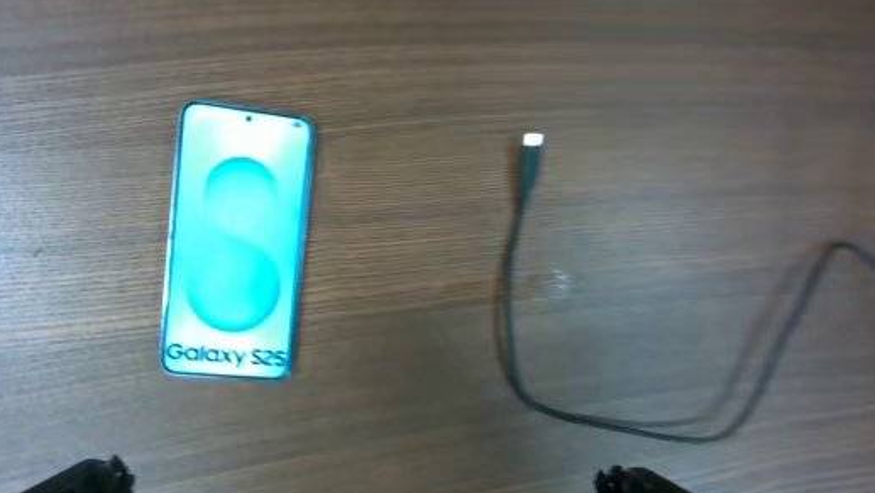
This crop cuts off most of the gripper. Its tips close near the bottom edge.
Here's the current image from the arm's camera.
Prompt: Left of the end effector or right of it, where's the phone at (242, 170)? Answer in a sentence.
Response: To reach the phone at (242, 170), the hand has to go left.

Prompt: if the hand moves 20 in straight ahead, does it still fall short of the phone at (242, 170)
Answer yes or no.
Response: no

